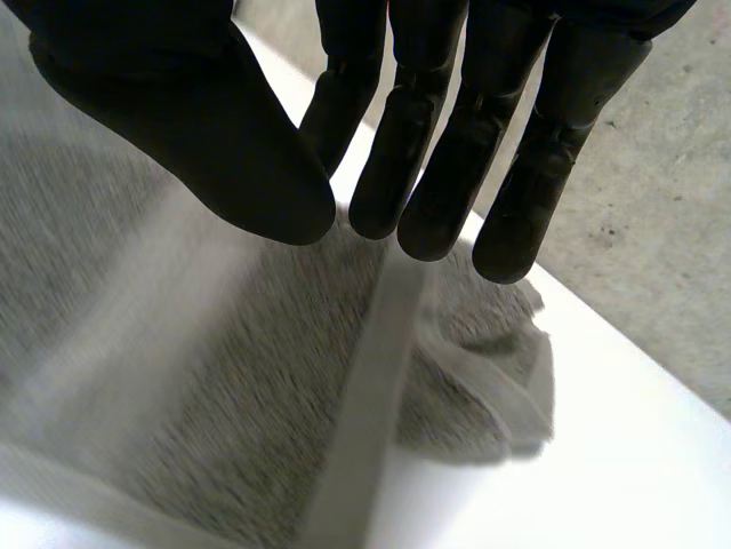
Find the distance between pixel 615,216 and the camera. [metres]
Roughly 0.488 m.
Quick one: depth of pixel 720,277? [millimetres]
It's about 435 mm away.
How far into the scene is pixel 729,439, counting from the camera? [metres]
0.405 m or so.
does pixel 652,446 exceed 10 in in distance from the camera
Yes
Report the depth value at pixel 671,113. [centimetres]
The camera is 45.1 cm from pixel 671,113.
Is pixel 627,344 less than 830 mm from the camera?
Yes
